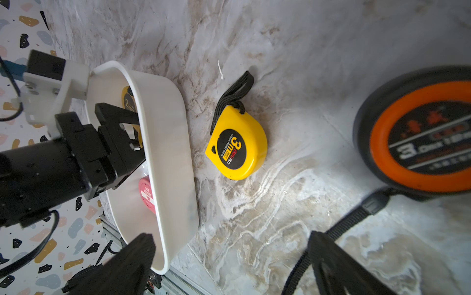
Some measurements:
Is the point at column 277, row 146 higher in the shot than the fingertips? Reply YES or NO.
YES
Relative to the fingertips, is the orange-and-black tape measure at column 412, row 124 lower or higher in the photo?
Higher
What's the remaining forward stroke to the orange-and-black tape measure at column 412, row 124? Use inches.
About 0.3 in
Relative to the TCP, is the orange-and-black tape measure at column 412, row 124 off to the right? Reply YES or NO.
YES
